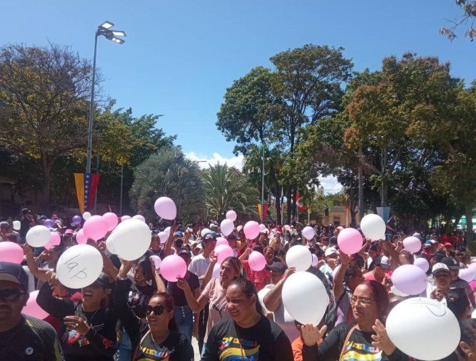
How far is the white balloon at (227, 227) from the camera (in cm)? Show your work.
Edges: (225, 218), (225, 236)
Real size ~ 36.8 cm
Size in pixels = 236 - 218 = 18 px
Focal length ~ 410 px
Depth = focal length * real size / size in pixels = 410 * 36.8 / 18 = 838.2 cm
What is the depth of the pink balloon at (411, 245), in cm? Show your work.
Edges: (402, 244), (421, 244)
Real size ~ 31.8 cm
Size in pixels = 421 - 402 = 19 px
Depth = focal length * real size / size in pixels = 410 * 31.8 / 19 = 686.2 cm
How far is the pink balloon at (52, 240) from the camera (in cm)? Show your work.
Edges: (56, 231), (47, 249)
Real size ~ 33.1 cm
Size in pixels = sqrt((56 - 47)**2 + (249 - 231)**2) = 20 px
Depth = focal length * real size / size in pixels = 410 * 33.1 / 20 = 678.5 cm
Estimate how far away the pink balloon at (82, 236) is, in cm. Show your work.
Edges: (81, 228), (81, 244)
Real size ~ 20.9 cm
Size in pixels = 244 - 228 = 16 px
Depth = focal length * real size / size in pixels = 410 * 20.9 / 16 = 535.6 cm
